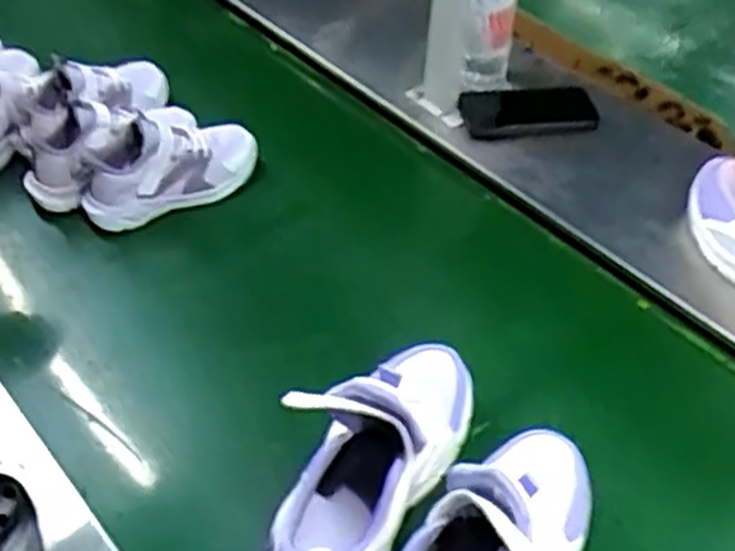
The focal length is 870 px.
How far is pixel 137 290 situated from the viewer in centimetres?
102.2

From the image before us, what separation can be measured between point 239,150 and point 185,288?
6.86 inches

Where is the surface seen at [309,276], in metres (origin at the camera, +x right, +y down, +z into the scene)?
(-0.068, 0.001, 1.023)

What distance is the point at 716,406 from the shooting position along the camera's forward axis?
83.6 centimetres

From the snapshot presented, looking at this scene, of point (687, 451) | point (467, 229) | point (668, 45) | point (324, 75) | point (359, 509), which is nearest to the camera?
point (359, 509)

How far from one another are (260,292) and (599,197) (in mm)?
412

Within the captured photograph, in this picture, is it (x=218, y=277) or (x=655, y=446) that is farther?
(x=218, y=277)

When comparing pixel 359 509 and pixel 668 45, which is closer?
pixel 359 509

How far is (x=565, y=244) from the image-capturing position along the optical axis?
0.978 metres

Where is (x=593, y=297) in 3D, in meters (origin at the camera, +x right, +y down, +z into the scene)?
(0.236, 0.023, 0.921)

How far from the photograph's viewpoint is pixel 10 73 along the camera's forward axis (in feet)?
3.588

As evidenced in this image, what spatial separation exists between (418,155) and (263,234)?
0.664 feet

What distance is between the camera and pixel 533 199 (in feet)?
3.353

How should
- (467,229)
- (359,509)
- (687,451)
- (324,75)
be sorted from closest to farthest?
(359,509), (687,451), (467,229), (324,75)

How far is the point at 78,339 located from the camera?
1076mm

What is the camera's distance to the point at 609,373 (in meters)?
0.864

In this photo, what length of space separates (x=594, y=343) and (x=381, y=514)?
345mm

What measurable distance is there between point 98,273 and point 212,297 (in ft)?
0.452

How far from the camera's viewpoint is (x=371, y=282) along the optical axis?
1019 millimetres

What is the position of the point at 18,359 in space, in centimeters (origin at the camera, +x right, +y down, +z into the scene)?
(-35.5, 8.6, 87.9)

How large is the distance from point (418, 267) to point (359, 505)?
34.2 centimetres

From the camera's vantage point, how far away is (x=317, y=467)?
2.233 feet

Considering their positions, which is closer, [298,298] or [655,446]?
[655,446]
